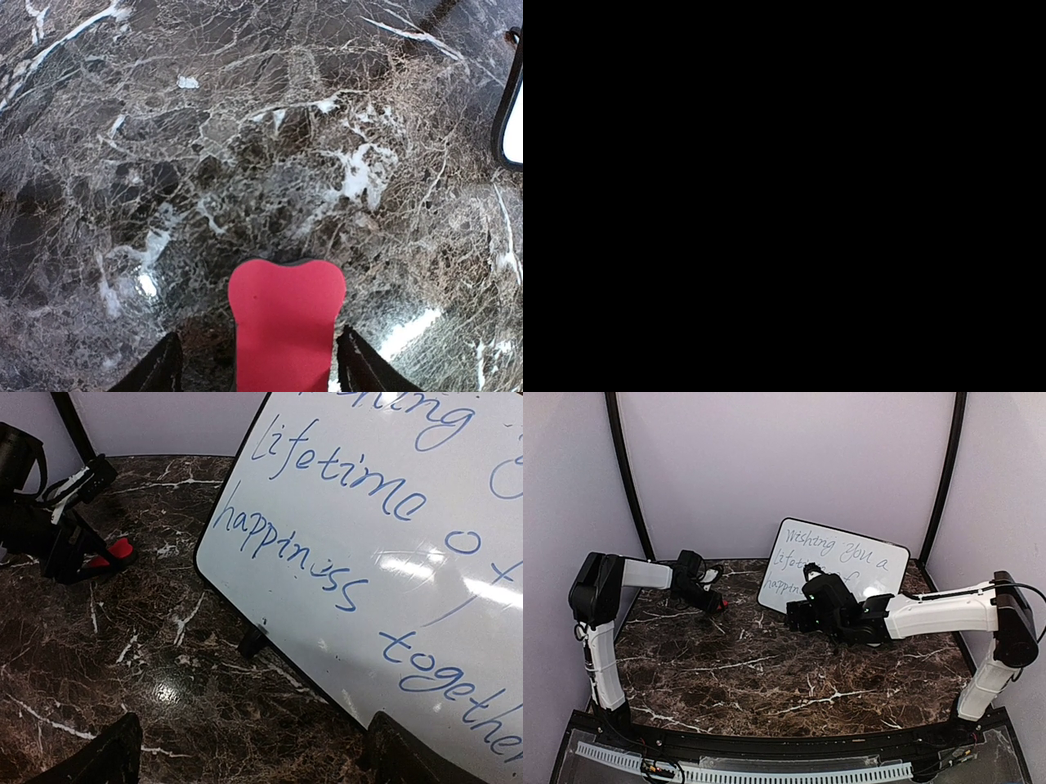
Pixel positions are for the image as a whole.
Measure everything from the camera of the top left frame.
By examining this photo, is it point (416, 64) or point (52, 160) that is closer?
point (52, 160)

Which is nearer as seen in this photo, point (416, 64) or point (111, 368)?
point (111, 368)

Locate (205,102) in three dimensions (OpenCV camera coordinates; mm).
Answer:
(-21, -40, 114)

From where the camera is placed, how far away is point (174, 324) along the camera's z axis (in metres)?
0.101

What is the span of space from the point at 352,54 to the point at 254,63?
51 mm

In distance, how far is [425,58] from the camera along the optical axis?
129 mm

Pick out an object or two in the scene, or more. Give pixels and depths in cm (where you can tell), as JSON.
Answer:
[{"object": "red eraser", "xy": [286, 318], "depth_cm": 8.5}, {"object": "board", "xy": [512, 115]}]

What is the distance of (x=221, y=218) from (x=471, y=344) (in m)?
0.154

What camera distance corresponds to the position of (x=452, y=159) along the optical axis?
0.121 meters

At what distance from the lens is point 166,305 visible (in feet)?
0.333

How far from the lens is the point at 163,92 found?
113mm

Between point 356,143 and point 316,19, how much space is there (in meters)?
0.071

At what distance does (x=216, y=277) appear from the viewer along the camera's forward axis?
0.344ft

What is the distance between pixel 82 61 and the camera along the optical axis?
4.41 inches

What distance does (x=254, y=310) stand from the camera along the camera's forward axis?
8.5 centimetres

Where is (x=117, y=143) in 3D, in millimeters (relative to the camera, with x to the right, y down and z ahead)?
(-58, -23, 108)

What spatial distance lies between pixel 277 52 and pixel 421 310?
140 millimetres
